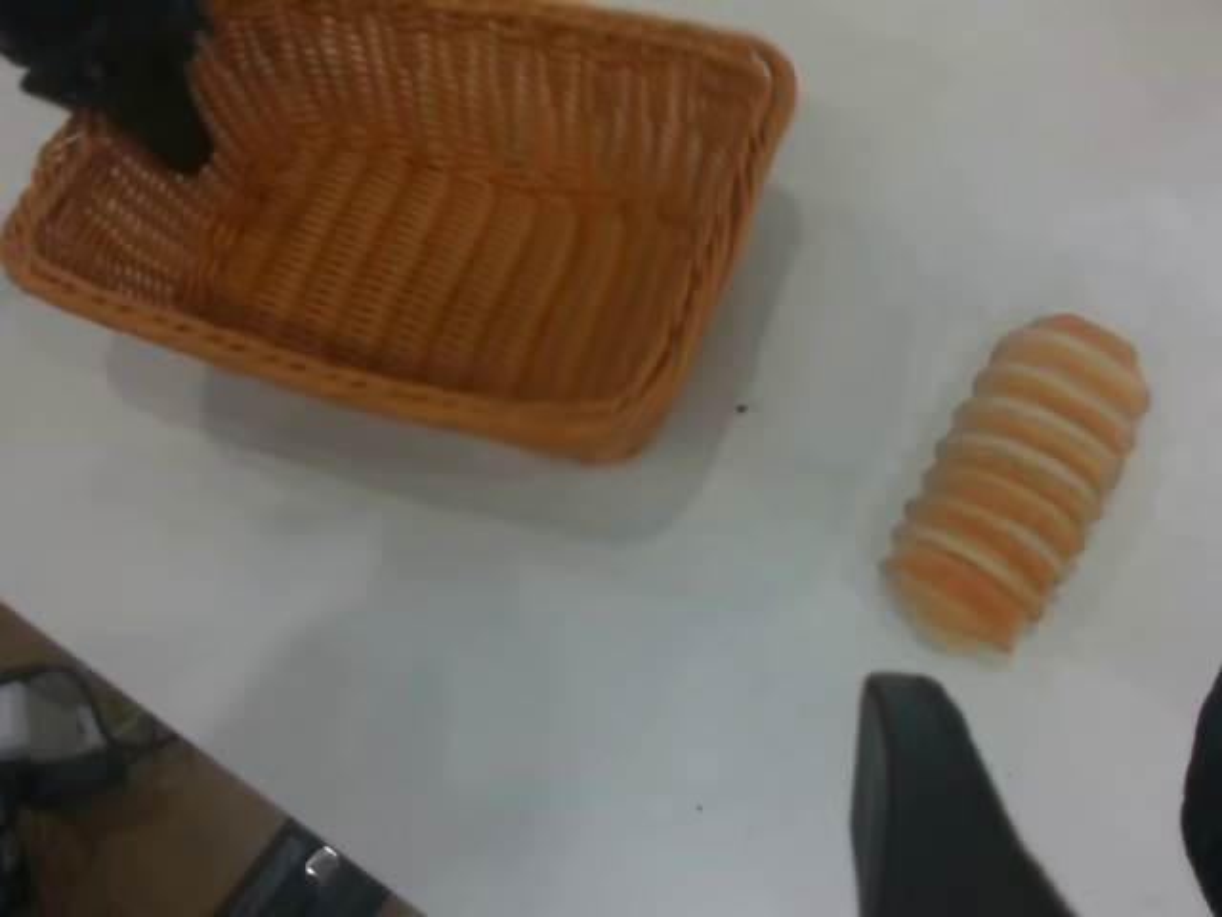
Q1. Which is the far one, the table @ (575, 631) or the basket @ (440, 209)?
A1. the basket

